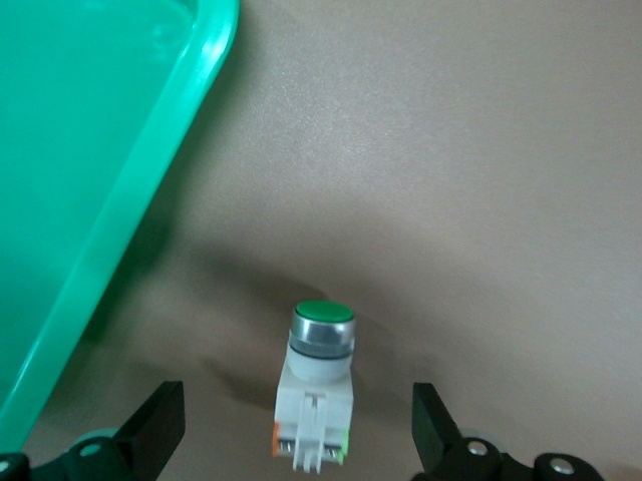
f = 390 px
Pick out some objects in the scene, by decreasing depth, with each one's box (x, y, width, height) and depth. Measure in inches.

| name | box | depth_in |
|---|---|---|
| green plastic tray | [0, 0, 239, 452] | 6.4 |
| green push button switch | [296, 301, 58, 23] | 6.2 |

